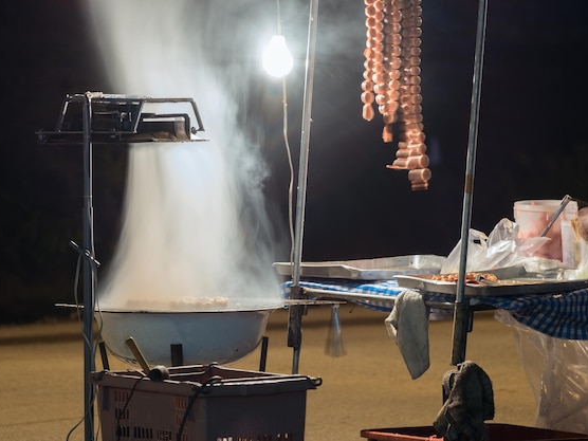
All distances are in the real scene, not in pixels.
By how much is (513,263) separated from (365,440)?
2811 mm

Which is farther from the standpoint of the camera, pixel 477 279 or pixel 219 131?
pixel 219 131

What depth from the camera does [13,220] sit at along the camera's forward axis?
1060 inches

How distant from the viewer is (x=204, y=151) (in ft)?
29.5

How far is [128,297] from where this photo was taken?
26.0 feet

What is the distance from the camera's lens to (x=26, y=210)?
88.9 ft

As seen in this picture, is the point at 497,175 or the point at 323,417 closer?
the point at 323,417

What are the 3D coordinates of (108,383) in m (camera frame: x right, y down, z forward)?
(-0.71, 0.63, 6.60)

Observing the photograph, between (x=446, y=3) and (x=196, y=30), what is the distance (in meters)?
19.3

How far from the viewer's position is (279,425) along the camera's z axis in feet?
20.8

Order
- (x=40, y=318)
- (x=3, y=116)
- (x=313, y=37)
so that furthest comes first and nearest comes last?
(x=3, y=116) → (x=40, y=318) → (x=313, y=37)

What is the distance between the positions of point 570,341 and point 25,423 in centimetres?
443

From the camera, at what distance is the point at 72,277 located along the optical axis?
26.9m

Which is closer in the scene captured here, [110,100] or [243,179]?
[110,100]

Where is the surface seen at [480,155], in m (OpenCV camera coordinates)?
(3.33, -1.15, 30.60)

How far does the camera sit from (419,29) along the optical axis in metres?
8.85

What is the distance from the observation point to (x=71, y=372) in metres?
15.2

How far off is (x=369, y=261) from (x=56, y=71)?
714 inches

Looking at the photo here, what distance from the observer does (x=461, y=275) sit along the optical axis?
6836mm

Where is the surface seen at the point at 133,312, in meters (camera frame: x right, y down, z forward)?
(-0.67, 0.39, 7.19)

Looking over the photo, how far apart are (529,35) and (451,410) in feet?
79.3

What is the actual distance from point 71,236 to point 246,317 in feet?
65.7

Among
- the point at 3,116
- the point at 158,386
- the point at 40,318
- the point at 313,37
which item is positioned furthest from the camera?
the point at 3,116
